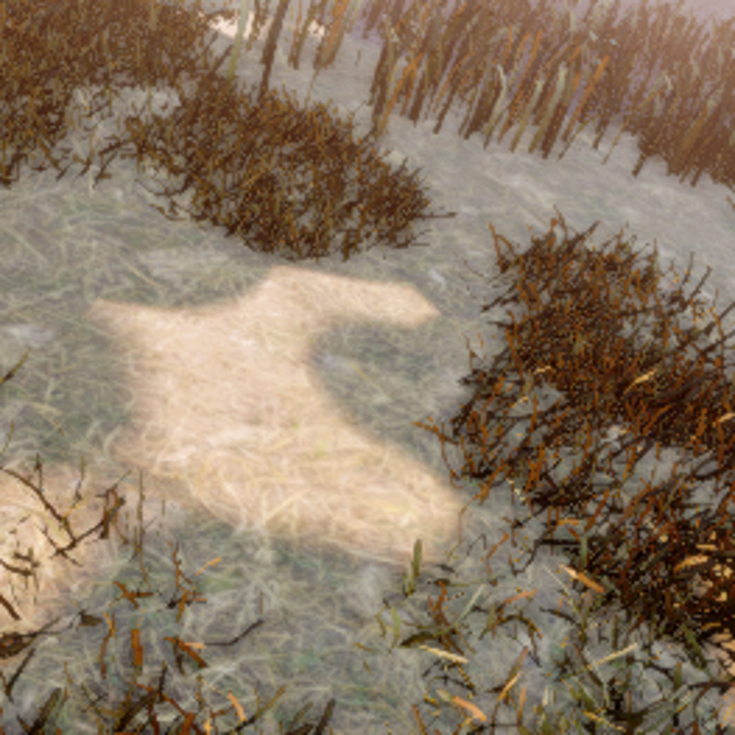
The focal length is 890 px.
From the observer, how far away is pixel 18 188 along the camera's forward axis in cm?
640

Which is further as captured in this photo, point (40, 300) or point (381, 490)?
point (40, 300)

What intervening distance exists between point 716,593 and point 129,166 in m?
5.28

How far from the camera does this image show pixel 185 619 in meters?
3.95

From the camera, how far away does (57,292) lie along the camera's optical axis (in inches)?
219

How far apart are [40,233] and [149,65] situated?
326cm

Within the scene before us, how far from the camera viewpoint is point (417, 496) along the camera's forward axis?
511cm

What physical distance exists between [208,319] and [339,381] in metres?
0.96

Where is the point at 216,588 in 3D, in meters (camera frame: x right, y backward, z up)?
(-0.72, -4.14, -1.05)

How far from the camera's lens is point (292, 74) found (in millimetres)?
10178

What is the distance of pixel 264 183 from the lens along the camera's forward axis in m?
6.97

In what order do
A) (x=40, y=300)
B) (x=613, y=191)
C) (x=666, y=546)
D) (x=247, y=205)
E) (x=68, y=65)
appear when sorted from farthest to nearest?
(x=613, y=191) > (x=68, y=65) > (x=247, y=205) > (x=40, y=300) > (x=666, y=546)

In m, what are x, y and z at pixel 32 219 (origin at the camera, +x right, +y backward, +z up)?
(-2.34, -6.14, 1.01)

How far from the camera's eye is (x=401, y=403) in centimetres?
577

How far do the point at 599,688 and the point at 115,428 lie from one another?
2825 mm

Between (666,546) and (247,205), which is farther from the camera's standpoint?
(247,205)

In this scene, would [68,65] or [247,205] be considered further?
[68,65]

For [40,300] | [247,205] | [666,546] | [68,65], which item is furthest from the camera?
[68,65]

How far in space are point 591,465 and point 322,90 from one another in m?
6.01

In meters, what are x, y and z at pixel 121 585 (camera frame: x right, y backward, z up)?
(-1.06, -3.74, -0.94)

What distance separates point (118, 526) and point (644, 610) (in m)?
2.80

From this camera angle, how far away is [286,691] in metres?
3.82

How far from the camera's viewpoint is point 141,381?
5136 mm
